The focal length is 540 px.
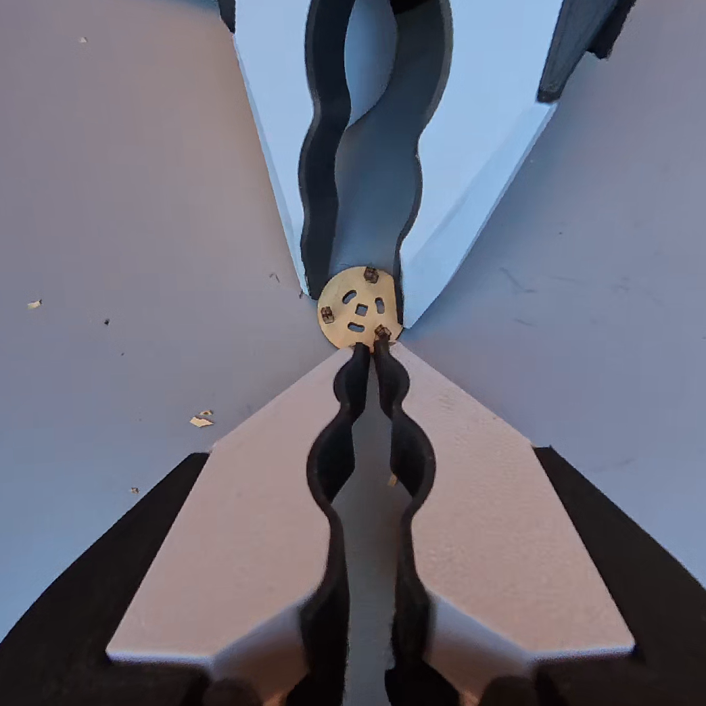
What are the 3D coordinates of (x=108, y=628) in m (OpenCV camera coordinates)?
(-0.030, 0.034, 0.066)

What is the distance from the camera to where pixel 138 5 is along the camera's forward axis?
192mm

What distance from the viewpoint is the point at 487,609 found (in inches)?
2.59

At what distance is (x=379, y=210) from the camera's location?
16.7 cm

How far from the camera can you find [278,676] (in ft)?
0.222

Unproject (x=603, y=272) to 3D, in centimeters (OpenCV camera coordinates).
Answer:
(7.2, -2.2, 15.4)

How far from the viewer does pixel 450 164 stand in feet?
0.388

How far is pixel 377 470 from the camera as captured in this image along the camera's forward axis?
15.2cm

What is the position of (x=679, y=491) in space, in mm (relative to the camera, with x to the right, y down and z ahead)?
(88, 38, 139)

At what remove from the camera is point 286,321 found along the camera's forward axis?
16.4cm

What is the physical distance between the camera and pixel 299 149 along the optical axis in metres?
0.133

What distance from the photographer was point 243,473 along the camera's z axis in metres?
0.091
